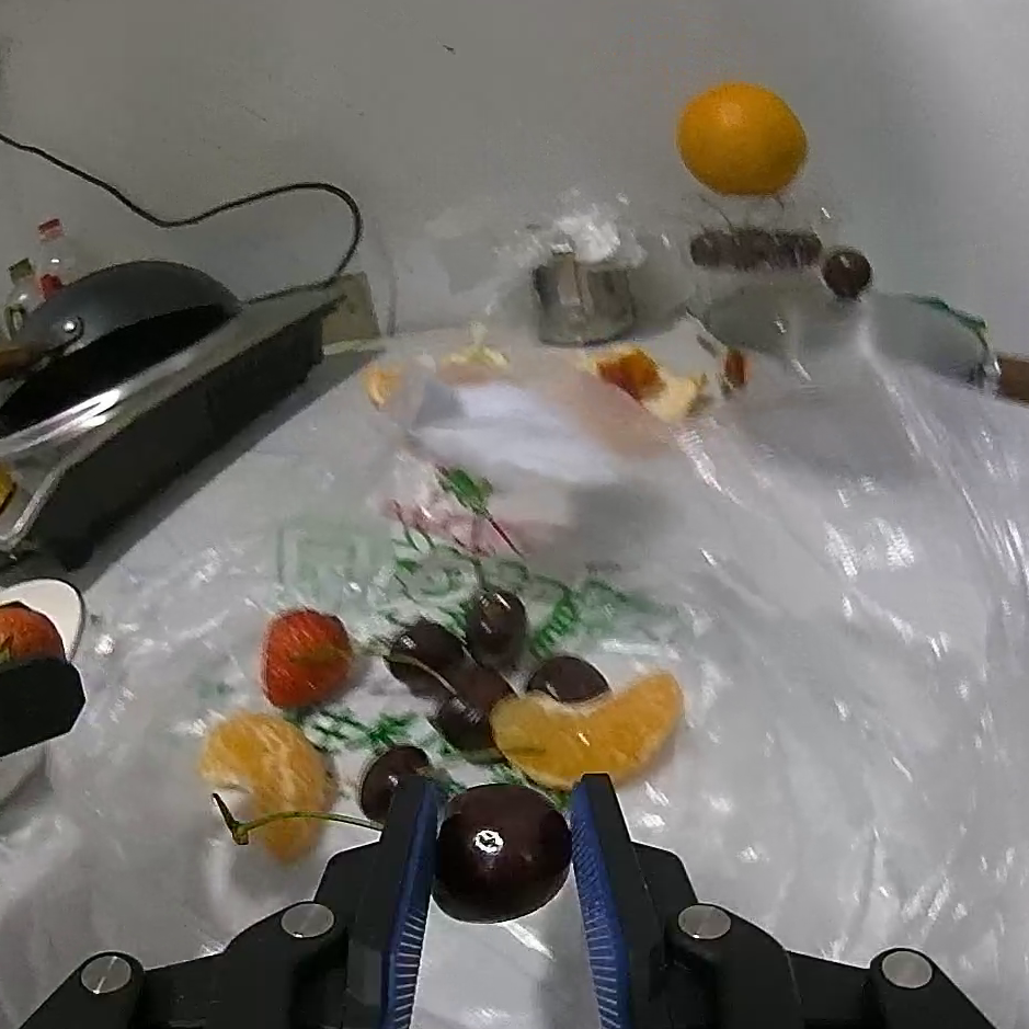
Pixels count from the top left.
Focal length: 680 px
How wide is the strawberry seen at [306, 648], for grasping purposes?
~36 mm.
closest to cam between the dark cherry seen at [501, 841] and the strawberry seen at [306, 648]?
The dark cherry.
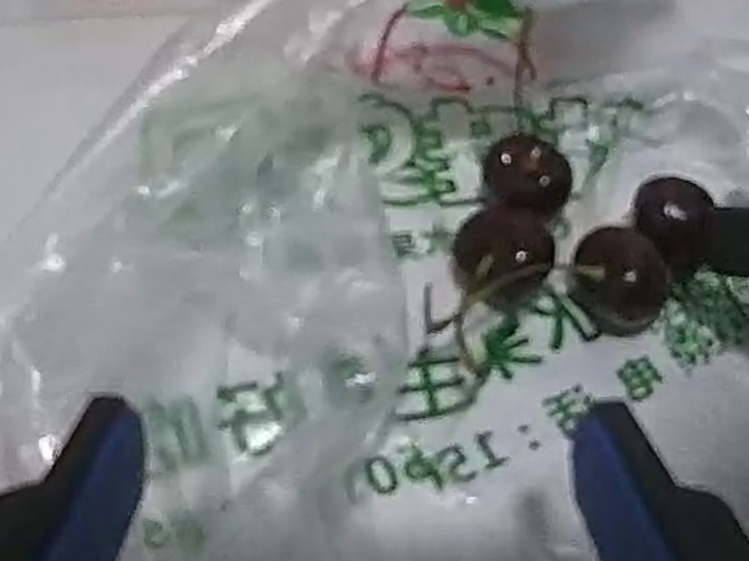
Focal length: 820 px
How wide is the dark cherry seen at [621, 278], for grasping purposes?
~24 mm.
